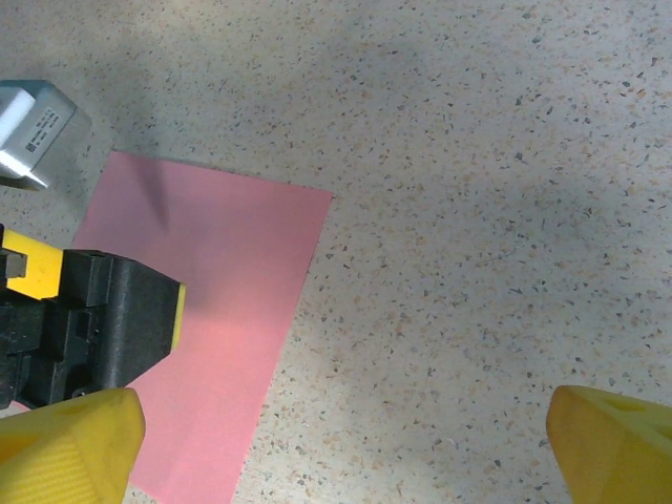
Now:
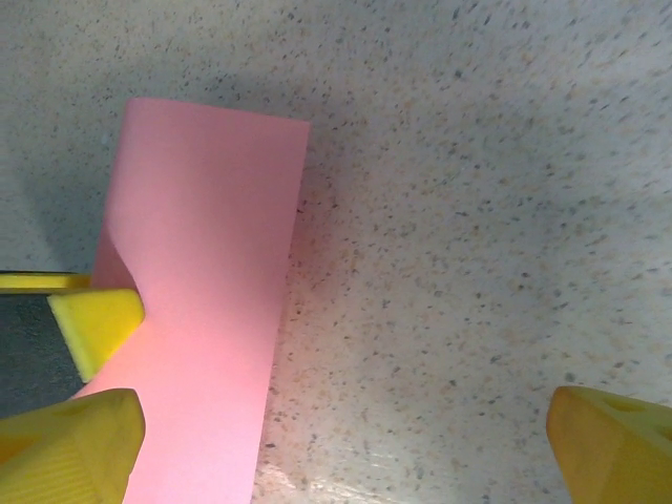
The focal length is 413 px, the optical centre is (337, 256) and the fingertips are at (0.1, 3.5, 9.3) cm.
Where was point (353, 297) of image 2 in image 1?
[396, 361]
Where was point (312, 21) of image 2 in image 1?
[374, 85]
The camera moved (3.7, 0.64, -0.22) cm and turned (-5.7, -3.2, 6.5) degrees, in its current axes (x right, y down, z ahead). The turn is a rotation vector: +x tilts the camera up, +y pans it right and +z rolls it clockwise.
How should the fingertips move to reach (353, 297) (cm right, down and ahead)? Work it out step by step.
Same point in image 1: (396, 361)
Lens distortion: small
With the camera's turn undone = (396, 361) rotated by (5.7, 3.2, -6.5) degrees = (427, 311)
Parallax in x = 427 − 353 = 74 px
Pixels from centre = 427 − 337 = 90 px
Depth = (focal length × move right − pixels from centre × move ahead) / parallax = (413 × 3.7 − 90 × (-0.22)) / 74 = (1528.1 − (-19.8)) / 74 = 1547.9 / 74 = 20.9 cm
Right of the camera = (x − centre x) × depth / focal length = (353 − 337) × 20.9 / 413 = 0.8 cm
Down from the camera = (y − centre y) × depth / focal length = (297 − 256) × 20.9 / 413 = 2.1 cm
Offset = (right, down, depth) − fingertips = (0.8, 2.1, 20.9) − (0.1, 3.5, 9.3) = (0.7, -1.4, 11.6) cm
Between the fingers? no
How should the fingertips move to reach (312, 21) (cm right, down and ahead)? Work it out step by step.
Same point in image 1: (374, 85)
Lens distortion: small
With the camera's turn undone = (374, 85) rotated by (5.7, 3.2, -6.5) degrees = (377, 29)
Parallax in x = 377 − 312 = 65 px
Pixels from centre = 377 − 337 = 40 px
Depth = (focal length × move right − pixels from centre × move ahead) / parallax = (413 × 3.7 − 40 × (-0.22)) / 65 = (1528.1 − (-8.8)) / 65 = 1536.9 / 65 = 23.6 cm
Right of the camera = (x − centre x) × depth / focal length = (312 − 337) × 23.6 / 413 = -1.4 cm
Down from the camera = (y − centre y) × depth / focal length = (21 − 256) × 23.6 / 413 = -13.4 cm
Offset = (right, down, depth) − fingertips = (-1.4, -13.4, 23.6) − (0.1, 3.5, 9.3) = (-1.5, -16.9, 14.3) cm
Between the fingers? no
